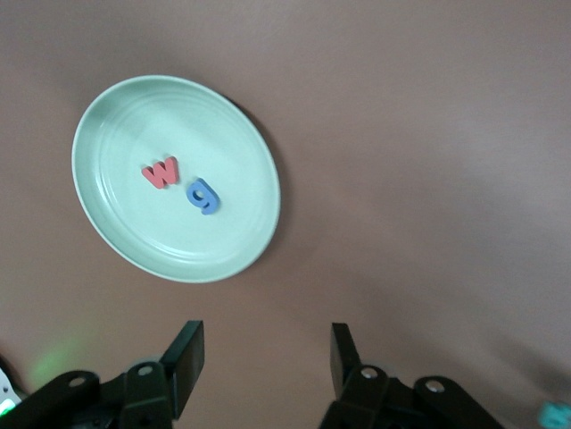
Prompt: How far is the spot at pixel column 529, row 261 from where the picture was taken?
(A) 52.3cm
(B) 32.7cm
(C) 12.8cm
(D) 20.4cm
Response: B

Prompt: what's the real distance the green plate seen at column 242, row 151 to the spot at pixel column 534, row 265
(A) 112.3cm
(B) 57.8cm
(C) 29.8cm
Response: C

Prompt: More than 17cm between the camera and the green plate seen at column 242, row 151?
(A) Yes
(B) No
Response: A

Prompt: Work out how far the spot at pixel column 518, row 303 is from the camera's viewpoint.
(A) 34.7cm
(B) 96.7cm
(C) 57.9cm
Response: A

